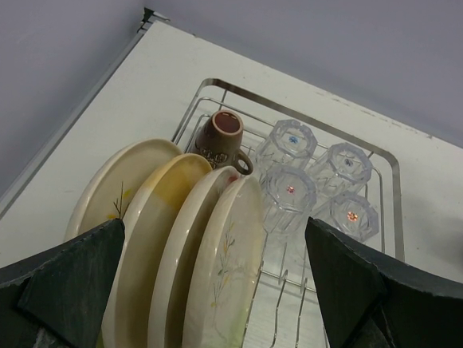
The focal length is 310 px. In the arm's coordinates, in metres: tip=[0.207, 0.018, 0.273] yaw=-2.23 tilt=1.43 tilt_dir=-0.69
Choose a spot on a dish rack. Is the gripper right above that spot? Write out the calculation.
Dish rack: at (284, 345)
Spot straight below the gripper: (190, 282)
Gap right in the image ≈ 0.150 m
Gap up in the image ≈ -0.009 m
Image right, in the arm's axes = (cos(yaw), sin(yaw)) = (cos(-2.23), sin(-2.23)) = (-0.612, -0.790)
Image up, in the arm's axes = (-sin(yaw), cos(yaw)) = (0.790, -0.612)
Move = gap right × image right + gap up × image up = 0.150 × (-0.612, -0.790) + (-0.009) × (0.790, -0.612) = (-0.099, -0.113) m
Target = tip + move = (0.207, 0.018) + (-0.099, -0.113) = (0.108, -0.095) m
Length of the move = √((-0.099)² + (-0.113)²) = 0.150 m
Lined up (within 0.02 m)? 0.150 ≥ 0.02, so no
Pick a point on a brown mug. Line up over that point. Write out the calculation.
Brown mug: at (217, 143)
Spot straight below the gripper: (190, 282)
Gap right in the image ≈ 0.035 m
Gap up in the image ≈ 0.207 m
Image right, in the arm's axes = (cos(yaw), sin(yaw)) = (cos(-2.23), sin(-2.23)) = (-0.612, -0.790)
Image up, in the arm's axes = (-sin(yaw), cos(yaw)) = (0.790, -0.612)
Move = gap right × image right + gap up × image up = 0.035 × (-0.612, -0.790) + 0.207 × (0.790, -0.612) = (0.142, -0.154) m
Target = tip + move = (0.207, 0.018) + (0.142, -0.154) = (0.349, -0.136) m
Length of the move = √(0.142² + (-0.154)²) = 0.209 m
Lined up already (within 0.02 m)? 0.209 ≥ 0.02, so no
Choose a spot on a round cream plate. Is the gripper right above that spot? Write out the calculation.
Round cream plate: at (228, 259)
Spot straight below the gripper: (190, 282)
Gap right in the image ≈ 0.038 m
Gap up in the image ≈ 0.037 m
Image right, in the arm's axes = (cos(yaw), sin(yaw)) = (cos(-2.23), sin(-2.23)) = (-0.612, -0.790)
Image up, in the arm's axes = (-sin(yaw), cos(yaw)) = (0.790, -0.612)
Move = gap right × image right + gap up × image up = 0.038 × (-0.612, -0.790) + 0.037 × (0.790, -0.612) = (0.006, -0.053) m
Target = tip + move = (0.207, 0.018) + (0.006, -0.053) = (0.213, -0.035) m
Length of the move = √(0.006² + (-0.053)²) = 0.053 m
Lined up (within 0.02 m)? 0.053 ≥ 0.02, so no
